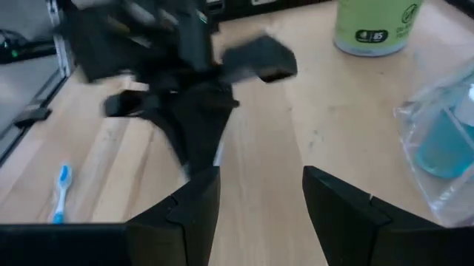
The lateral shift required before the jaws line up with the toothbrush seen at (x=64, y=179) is 22.5 centimetres to the left.
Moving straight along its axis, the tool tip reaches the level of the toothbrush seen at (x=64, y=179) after 15.7 centimetres.
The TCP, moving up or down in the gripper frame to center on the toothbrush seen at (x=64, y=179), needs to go 10.0 centimetres down.
